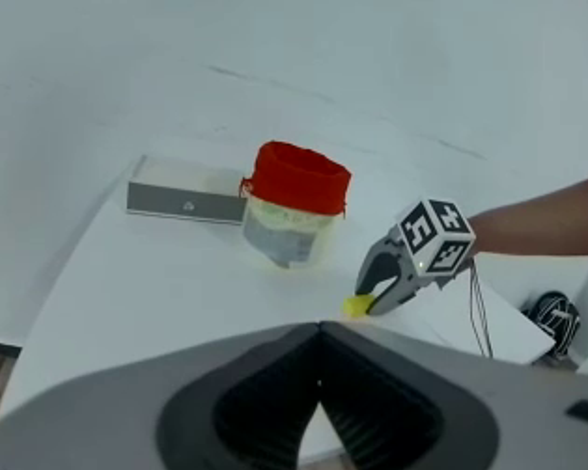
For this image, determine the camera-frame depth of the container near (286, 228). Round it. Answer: It's about 48 cm away.
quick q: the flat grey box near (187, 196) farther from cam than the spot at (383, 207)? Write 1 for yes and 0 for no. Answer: 0
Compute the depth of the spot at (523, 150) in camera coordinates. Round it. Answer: It's roughly 95 cm from the lens.
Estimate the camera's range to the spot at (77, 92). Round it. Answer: The depth is 49 cm.
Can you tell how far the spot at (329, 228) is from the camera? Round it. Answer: The depth is 50 cm.
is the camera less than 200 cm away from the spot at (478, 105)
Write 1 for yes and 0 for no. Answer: 1
